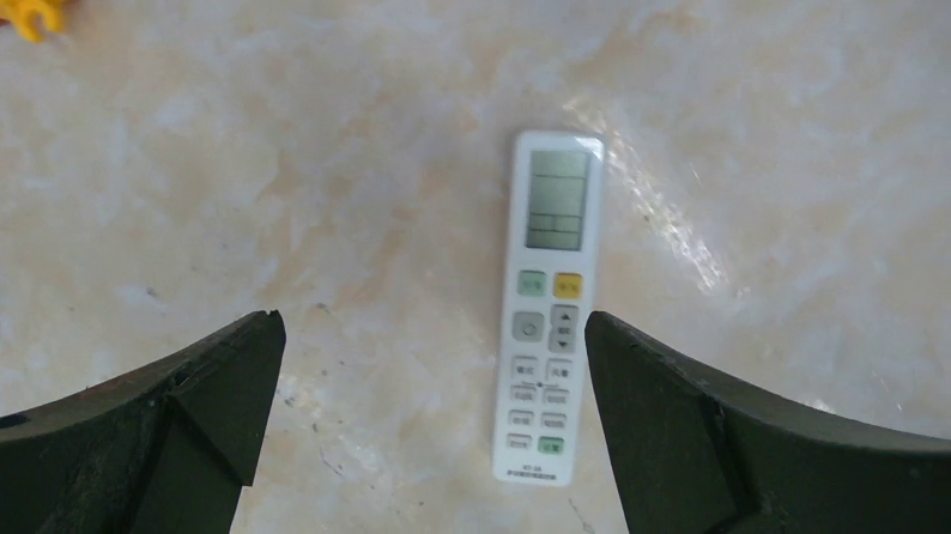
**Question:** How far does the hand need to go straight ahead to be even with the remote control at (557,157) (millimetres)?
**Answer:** 75

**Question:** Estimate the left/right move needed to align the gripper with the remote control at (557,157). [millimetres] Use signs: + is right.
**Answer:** 48

